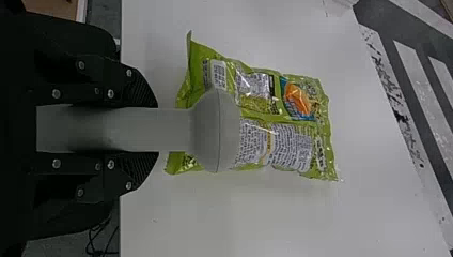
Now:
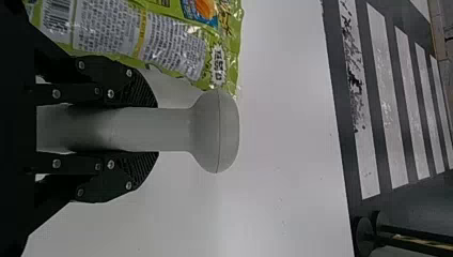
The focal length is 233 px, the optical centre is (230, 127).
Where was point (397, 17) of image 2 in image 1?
[428, 46]
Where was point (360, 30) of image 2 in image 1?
[393, 66]
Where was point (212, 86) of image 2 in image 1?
[317, 173]
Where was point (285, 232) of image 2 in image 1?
out of view
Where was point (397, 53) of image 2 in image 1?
[439, 81]
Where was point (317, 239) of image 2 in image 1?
out of view
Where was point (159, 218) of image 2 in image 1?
out of view
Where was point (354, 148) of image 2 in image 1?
hidden
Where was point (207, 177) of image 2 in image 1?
out of view
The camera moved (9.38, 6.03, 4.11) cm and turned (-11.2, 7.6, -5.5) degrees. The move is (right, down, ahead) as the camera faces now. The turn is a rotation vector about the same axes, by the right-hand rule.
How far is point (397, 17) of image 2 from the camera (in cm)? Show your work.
Same point in image 1: (428, 46)
Lens distortion: small
Corrected for the turn = (428, 46) rotated by (11.2, -7.6, 5.5) degrees = (401, 20)
Disparity in x = 401 - 397 = 4 px, too small to triangulate
Depth by eye ≈ 353.9 cm
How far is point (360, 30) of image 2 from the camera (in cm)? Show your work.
Same point in image 1: (393, 66)
Lens distortion: small
Corrected for the turn = (393, 66) rotated by (11.2, -7.6, 5.5) degrees = (366, 36)
Disparity in x = 366 - 360 = 6 px, too small to triangulate
Depth by eye ≈ 259.7 cm
